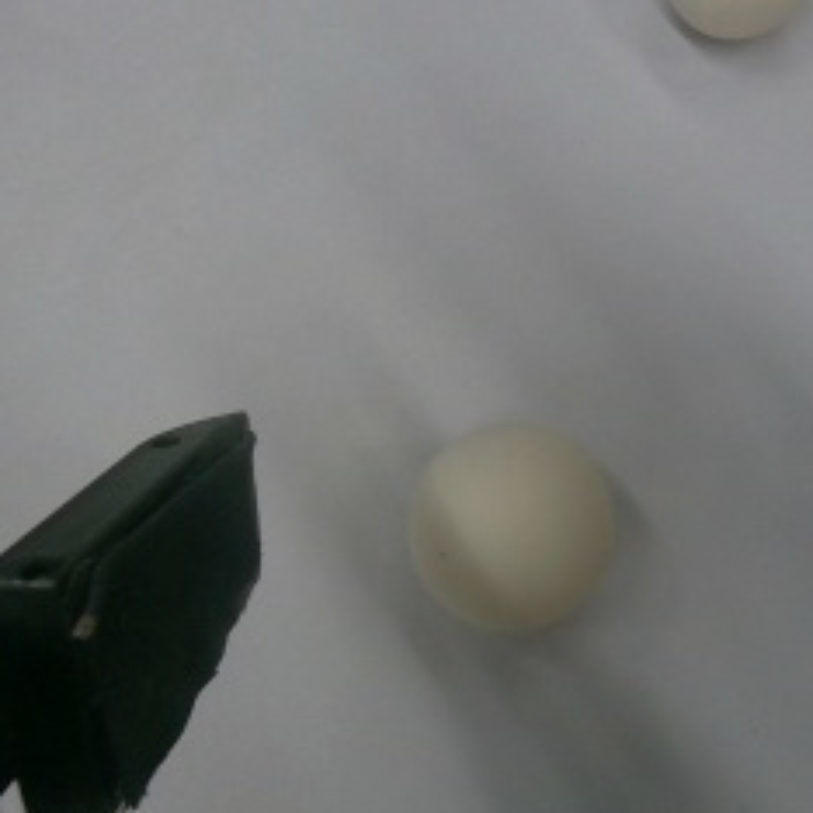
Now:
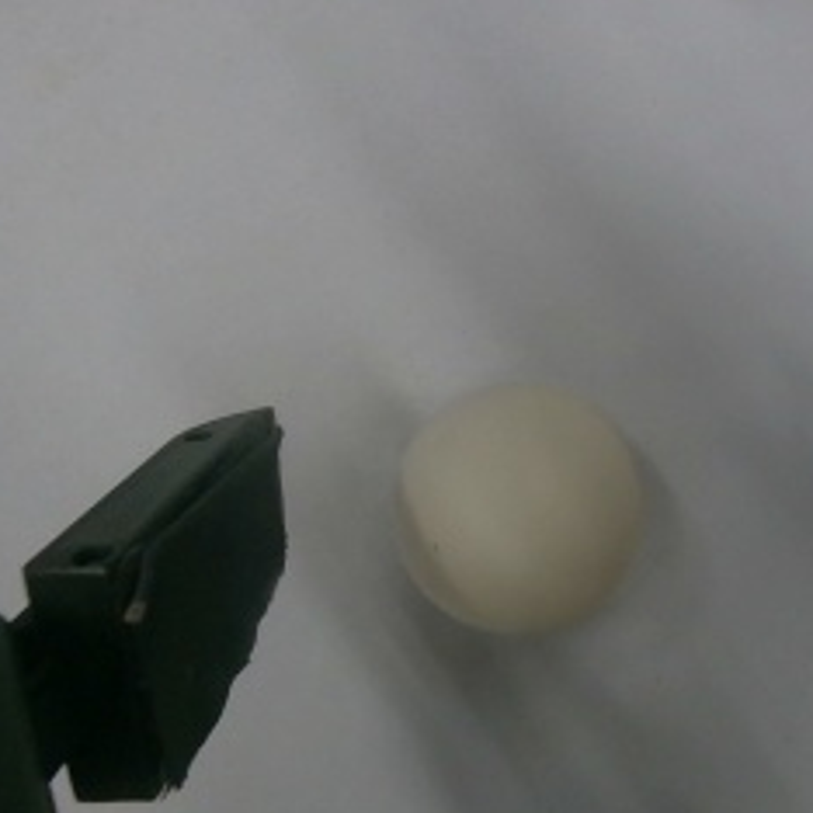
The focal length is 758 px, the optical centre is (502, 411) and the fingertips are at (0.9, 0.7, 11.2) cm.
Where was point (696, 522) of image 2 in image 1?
[672, 542]
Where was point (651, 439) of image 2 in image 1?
[626, 469]
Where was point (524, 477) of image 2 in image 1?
[513, 494]
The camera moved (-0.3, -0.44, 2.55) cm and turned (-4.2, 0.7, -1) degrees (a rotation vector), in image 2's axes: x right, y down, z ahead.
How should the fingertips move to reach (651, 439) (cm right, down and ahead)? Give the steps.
Match in image 1: (626, 469)
Lens distortion: small
Corrected for the turn = (626, 469) rotated by (4.2, -0.7, 1) degrees = (616, 415)
Parallax in x = 616 - 651 = -35 px
Pixels from centre = 616 - 502 = 114 px
Depth = (focal length * move right - pixels from centre * move ahead) / parallax = (758 * (-0.3) - 114 * 2.55) / (-35) = (-227.4 - 290.7) / (-35) = -518.1 / (-35) = 14.8 cm
Right of the camera = (x - centre x) * depth / focal length = (651 - 502) * 14.8 / 758 = 2.9 cm
Down from the camera = (y - centre y) * depth / focal length = (439 - 411) * 14.8 / 758 = 0.5 cm
From the fingertips = (right, down, depth) - fingertips = (2.9, 0.5, 14.8) - (0.9, 0.7, 11.2) = (2.0, -0.2, 3.6) cm
Between the fingers? no
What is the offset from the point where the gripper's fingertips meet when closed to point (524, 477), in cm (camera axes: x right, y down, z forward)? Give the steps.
Match in image 1: (513, 494)
Lens distortion: small
Corrected for the turn = (513, 494) rotated by (4.2, -0.7, 1) degrees = (503, 438)
Parallax in y = 438 - 477 = -39 px
Pixels from centre = 438 - 411 = 27 px
Depth = (focal length * move down - pixels from centre * move ahead) / parallax = (758 * (-0.44) - 27 * 2.55) / (-39) = (-333.52 - 68.85) / (-39) = -402.37 / (-39) = 10.3 cm
Right of the camera = (x - centre x) * depth / focal length = (524 - 502) * 10.3 / 758 = 0.3 cm
Down from the camera = (y - centre y) * depth / focal length = (477 - 411) * 10.3 / 758 = 0.9 cm
From the fingertips = (right, down, depth) - fingertips = (0.3, 0.9, 10.3) - (0.9, 0.7, 11.2) = (-0.6, 0.2, -0.9) cm
Between the fingers? yes
